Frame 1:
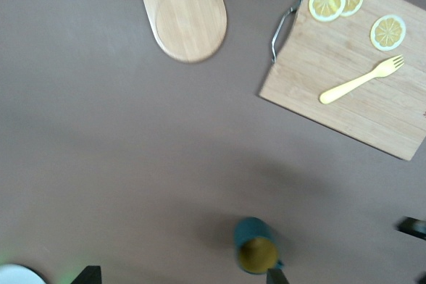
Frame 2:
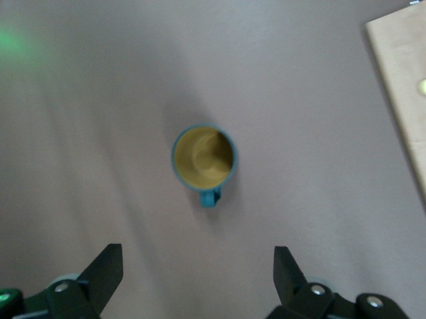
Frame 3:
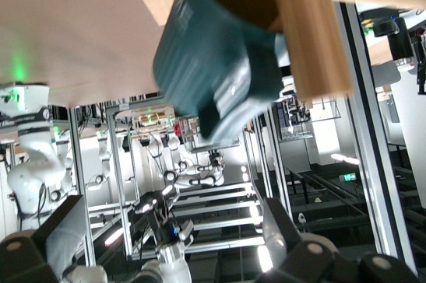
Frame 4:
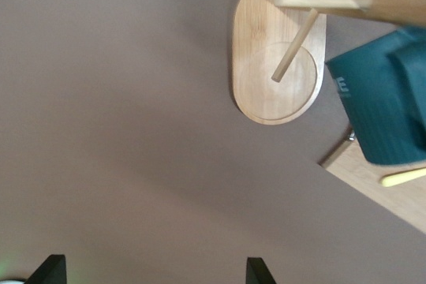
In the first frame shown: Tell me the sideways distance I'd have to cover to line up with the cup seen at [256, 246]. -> It's 12.4 cm right.
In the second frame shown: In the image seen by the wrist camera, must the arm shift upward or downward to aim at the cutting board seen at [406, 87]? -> Looks like up.
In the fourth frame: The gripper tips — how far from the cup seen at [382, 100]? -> 19.8 cm in a straight line.
